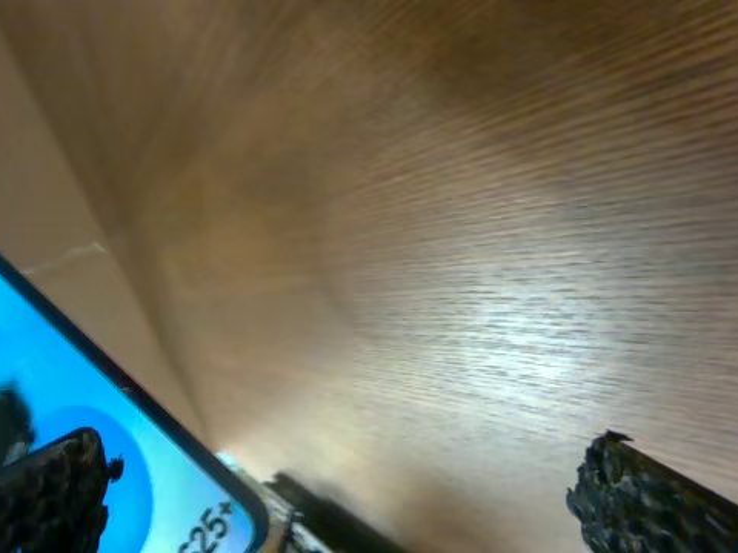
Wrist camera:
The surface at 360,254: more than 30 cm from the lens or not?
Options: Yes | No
No
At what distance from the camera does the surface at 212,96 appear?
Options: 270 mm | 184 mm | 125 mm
270 mm
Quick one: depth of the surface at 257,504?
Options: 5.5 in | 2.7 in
5.5 in
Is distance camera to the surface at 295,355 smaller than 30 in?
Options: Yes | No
Yes
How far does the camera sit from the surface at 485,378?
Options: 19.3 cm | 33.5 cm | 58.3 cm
19.3 cm
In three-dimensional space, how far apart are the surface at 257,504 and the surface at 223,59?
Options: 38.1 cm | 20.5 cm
20.5 cm
